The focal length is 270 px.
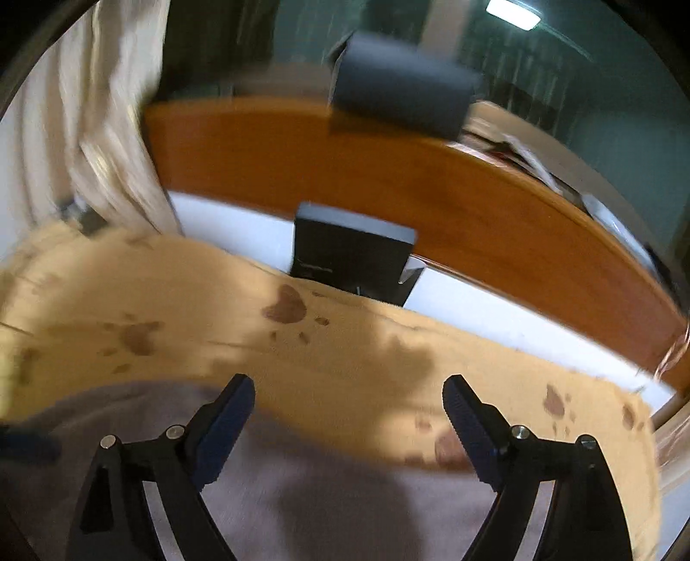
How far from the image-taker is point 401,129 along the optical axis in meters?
0.174

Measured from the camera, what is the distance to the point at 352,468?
0.129 metres

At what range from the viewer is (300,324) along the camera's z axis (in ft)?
0.681

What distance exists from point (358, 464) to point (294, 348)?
0.308ft

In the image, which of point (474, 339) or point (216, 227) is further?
point (216, 227)

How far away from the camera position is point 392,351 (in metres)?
0.206

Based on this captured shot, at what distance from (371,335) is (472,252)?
122mm

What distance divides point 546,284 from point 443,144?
168 millimetres

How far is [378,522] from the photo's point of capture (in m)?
0.106

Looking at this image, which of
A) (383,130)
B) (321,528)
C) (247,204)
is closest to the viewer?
(321,528)

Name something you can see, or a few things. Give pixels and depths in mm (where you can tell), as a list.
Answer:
- black box (349, 259)
- blanket (181, 302): 195 mm
- orange wooden board (388, 173): 205 mm
- cream curtain (99, 130)
- grey garment (302, 483): 117 mm

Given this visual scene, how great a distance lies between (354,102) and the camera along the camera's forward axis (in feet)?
0.528

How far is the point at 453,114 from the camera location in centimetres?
15.0

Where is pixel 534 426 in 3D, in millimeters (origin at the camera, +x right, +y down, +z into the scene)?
(161, 109, 172)

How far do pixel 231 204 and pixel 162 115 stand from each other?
0.554 ft

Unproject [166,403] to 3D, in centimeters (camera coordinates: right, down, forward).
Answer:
(-10.9, 6.0, 12.2)

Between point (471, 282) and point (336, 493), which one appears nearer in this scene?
point (336, 493)

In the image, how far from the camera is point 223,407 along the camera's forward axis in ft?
0.263
